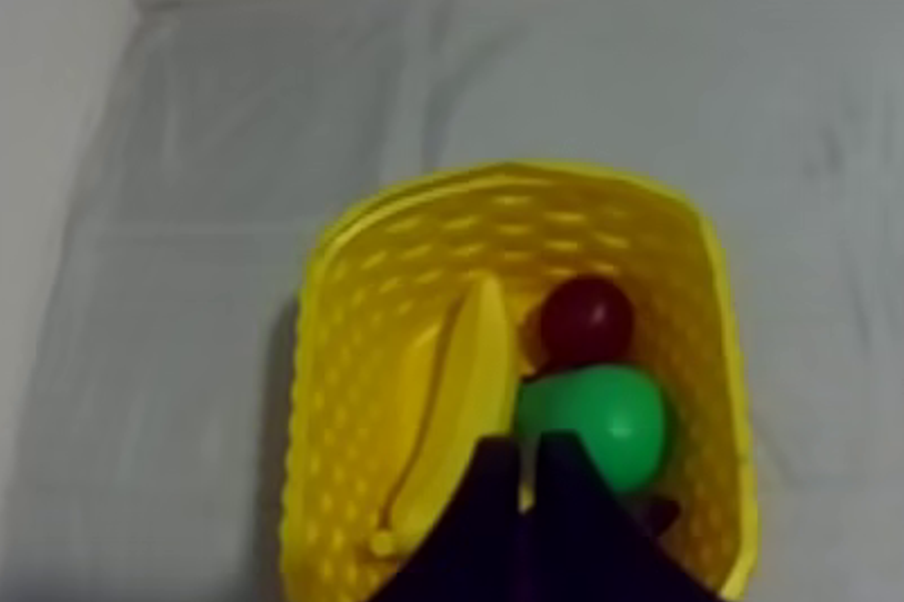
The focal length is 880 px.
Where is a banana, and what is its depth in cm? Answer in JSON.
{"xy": [476, 379], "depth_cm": 44.0}
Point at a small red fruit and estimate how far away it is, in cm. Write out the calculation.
Position in the image: (587, 310)
Edge pixels: (539, 321), (632, 321)
Span in pixels = 632 - 539 = 93 px
Actual span ~ 4.7 cm
Distance from the camera = focal length * actual span / span in pixels = 880 * 4.7 / 93 = 44.5 cm
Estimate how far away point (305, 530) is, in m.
0.32
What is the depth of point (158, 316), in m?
0.51
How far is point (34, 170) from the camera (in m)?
0.51
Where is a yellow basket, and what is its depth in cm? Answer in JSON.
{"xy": [539, 222], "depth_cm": 43.0}
